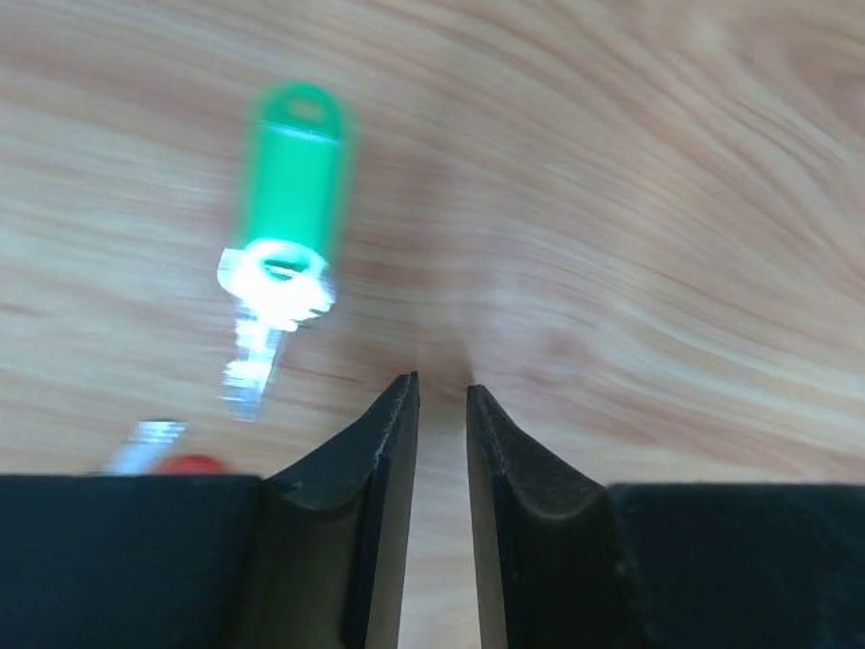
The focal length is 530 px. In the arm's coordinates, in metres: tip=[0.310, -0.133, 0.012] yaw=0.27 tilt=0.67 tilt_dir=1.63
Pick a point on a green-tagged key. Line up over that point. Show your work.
Green-tagged key: at (280, 253)
Where the gripper would land: (436, 391)
Offset right in the image ≈ -0.041 m
Offset up in the image ≈ 0.039 m
Image right, in the arm's axes = (cos(yaw), sin(yaw)) = (cos(0.27), sin(0.27)) = (0.964, 0.267)
Image up, in the arm's axes = (-sin(yaw), cos(yaw)) = (-0.267, 0.964)
Move = offset right × image right + offset up × image up = -0.041 × (0.964, 0.267) + 0.039 × (-0.267, 0.964) = (-0.050, 0.027) m
Goal = tip + move = (0.310, -0.133) + (-0.050, 0.027) = (0.260, -0.106) m
Distance to move = √((-0.050)² + 0.027²) = 0.057 m
Lined up to begin with (within 0.02 m)? 0.057 ≥ 0.02, so no
